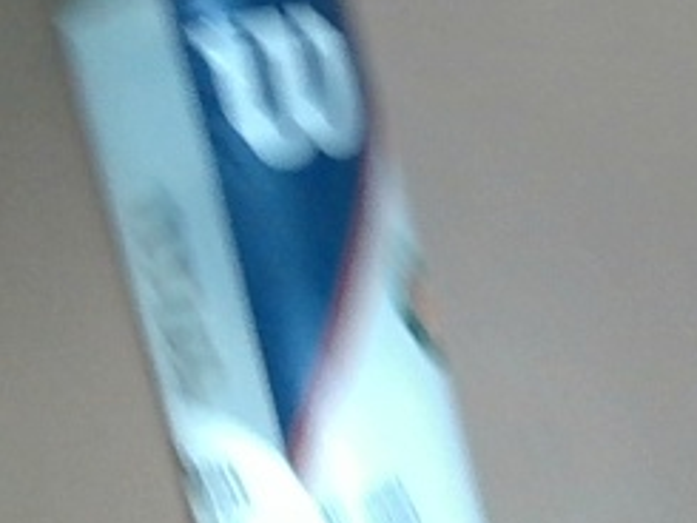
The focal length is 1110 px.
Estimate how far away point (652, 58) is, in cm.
34.2
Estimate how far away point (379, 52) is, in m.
0.328
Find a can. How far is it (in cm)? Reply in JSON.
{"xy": [251, 180], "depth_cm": 25.4}
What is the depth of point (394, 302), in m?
0.274
